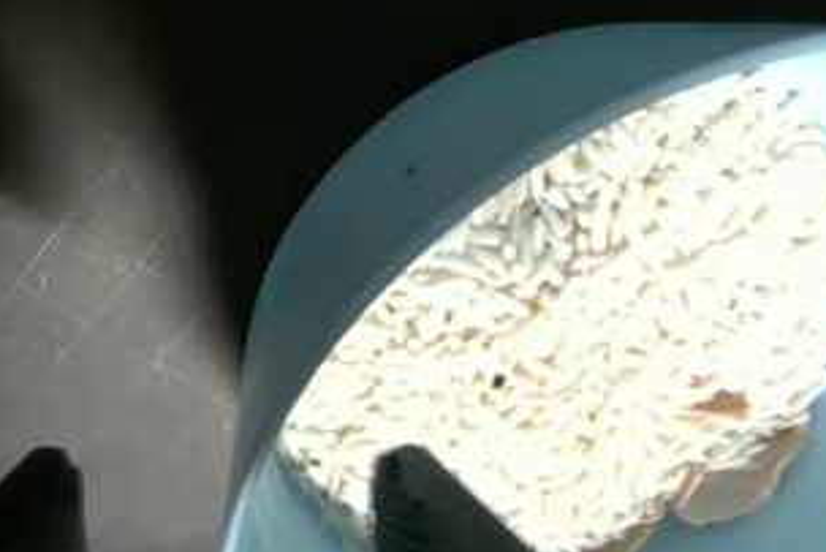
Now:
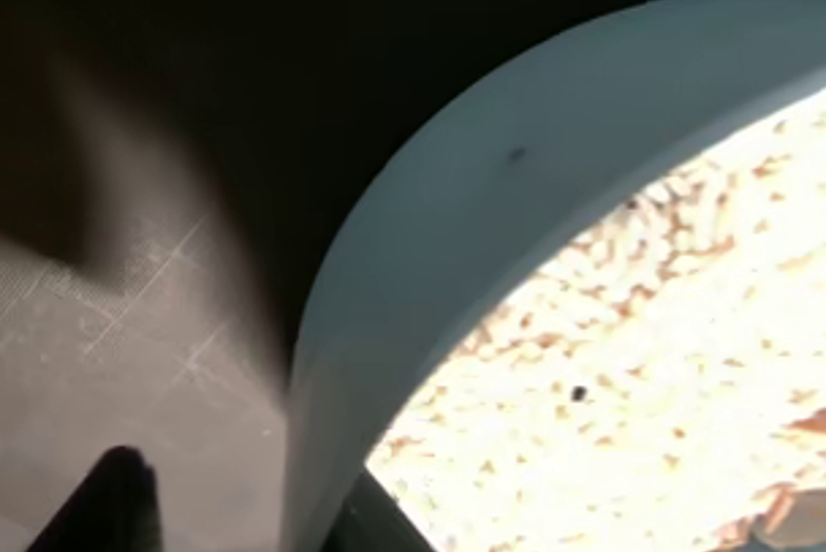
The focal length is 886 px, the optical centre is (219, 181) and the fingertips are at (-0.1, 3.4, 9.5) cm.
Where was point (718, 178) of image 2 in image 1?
[610, 187]
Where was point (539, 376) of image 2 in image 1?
[463, 366]
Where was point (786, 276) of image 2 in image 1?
[677, 272]
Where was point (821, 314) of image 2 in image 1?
[712, 306]
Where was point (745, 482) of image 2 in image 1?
[656, 461]
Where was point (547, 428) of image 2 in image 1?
[473, 413]
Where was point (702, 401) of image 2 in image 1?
[609, 386]
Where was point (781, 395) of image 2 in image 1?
[681, 380]
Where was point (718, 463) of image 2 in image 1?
[629, 443]
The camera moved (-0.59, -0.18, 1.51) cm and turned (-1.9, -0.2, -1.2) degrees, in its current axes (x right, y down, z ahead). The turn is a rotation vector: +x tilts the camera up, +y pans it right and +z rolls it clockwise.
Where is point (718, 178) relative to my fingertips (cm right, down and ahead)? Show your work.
Match in image 1: (610, 187)
Lens distortion: small
Corrected for the turn = (610, 187) rotated by (1.9, 0.2, 1.2) degrees = (614, 166)
Parallax in x = 614 - 718 = -104 px
Pixels from centre = 614 - 219 = 395 px
Depth = (focal length * move right - pixels from centre * move ahead) / parallax = (886 * (-0.59) - 395 * 1.51) / (-104) = (-522.74 - 596.45) / (-104) = -1119.19 / (-104) = 10.8 cm
Right of the camera = (x - centre x) * depth / focal length = (718 - 219) * 10.8 / 886 = 6.1 cm
Down from the camera = (y - centre y) * depth / focal length = (178 - 181) * 10.8 / 886 = 0.0 cm
From the fingertips = (right, down, depth) - fingertips = (6.1, 0.0, 10.8) - (-0.1, 3.4, 9.5) = (6.2, -3.4, 1.3) cm
Would the fingertips close on that exact spot? no
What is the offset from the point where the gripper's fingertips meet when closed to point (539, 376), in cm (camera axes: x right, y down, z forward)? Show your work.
Match in image 1: (463, 366)
Lens distortion: small
Corrected for the turn = (463, 366) rotated by (1.9, 0.2, 1.2) degrees = (461, 341)
Parallax in x = 461 - 539 = -78 px
Pixels from centre = 461 - 219 = 242 px
Depth = (focal length * move right - pixels from centre * move ahead) / parallax = (886 * (-0.59) - 242 * 1.51) / (-78) = (-522.74 - 365.42) / (-78) = -888.16 / (-78) = 11.4 cm
Right of the camera = (x - centre x) * depth / focal length = (539 - 219) * 11.4 / 886 = 4.1 cm
Down from the camera = (y - centre y) * depth / focal length = (376 - 181) * 11.4 / 886 = 2.5 cm
From the fingertips = (right, down, depth) - fingertips = (4.1, 2.5, 11.4) - (-0.1, 3.4, 9.5) = (4.2, -0.9, 1.9) cm
Would the fingertips close on that exact spot? no
